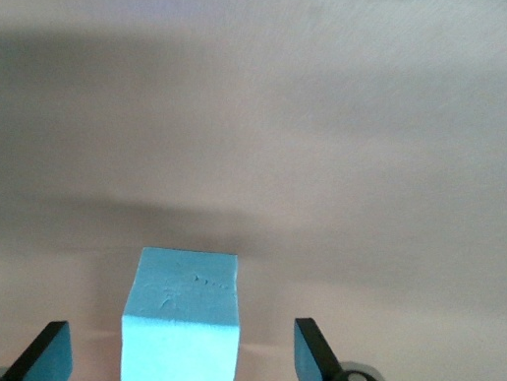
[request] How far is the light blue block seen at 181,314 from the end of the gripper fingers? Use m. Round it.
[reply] approximately 0.02 metres
